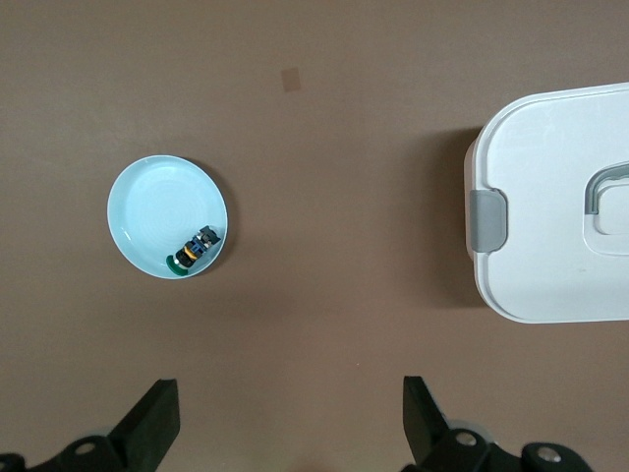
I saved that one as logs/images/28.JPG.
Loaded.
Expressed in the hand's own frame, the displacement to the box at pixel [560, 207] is 25 centimeters right, 8 centimeters up and 22 centimeters forward.
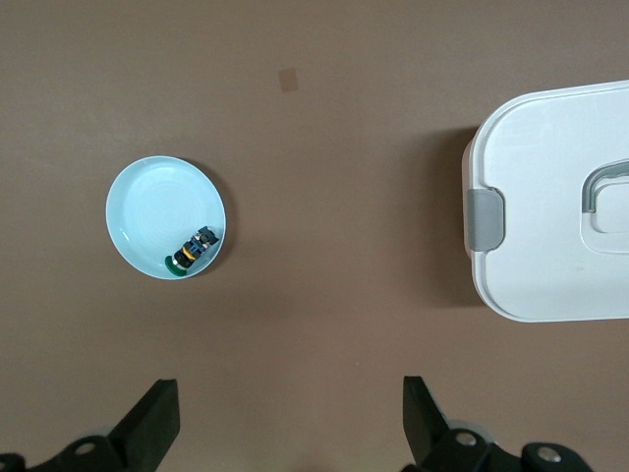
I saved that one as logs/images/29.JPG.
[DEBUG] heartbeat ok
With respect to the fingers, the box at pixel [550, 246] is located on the right.
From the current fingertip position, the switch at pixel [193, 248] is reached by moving 17 centimeters left, 2 centimeters up and 38 centimeters forward.
